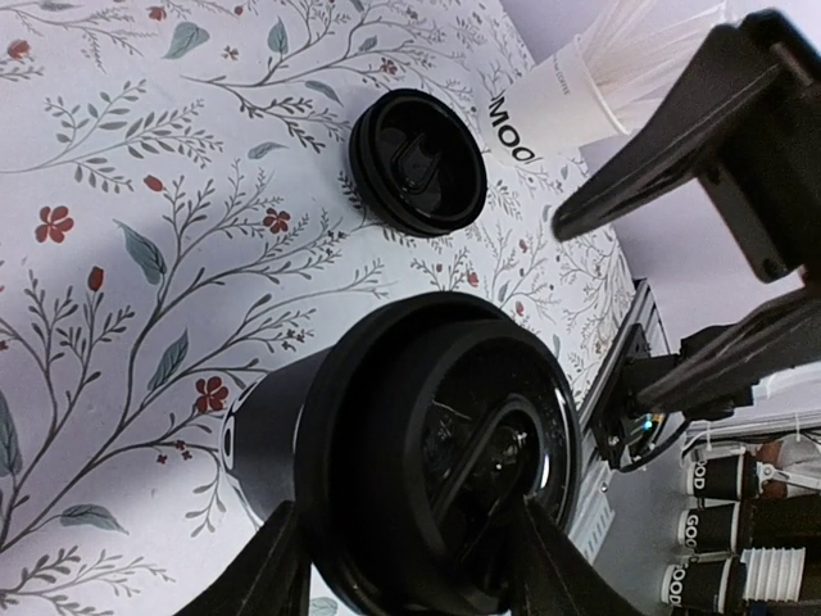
1. Along the gripper's pointing direction, would the loose black lid lie beyond a 43 cm advance? Yes or no?
no
2. Is the loose black lid higher or lower than the gripper's aim point in the wrist camera, and by what distance? In centimetres, please. Round it.
5 cm up
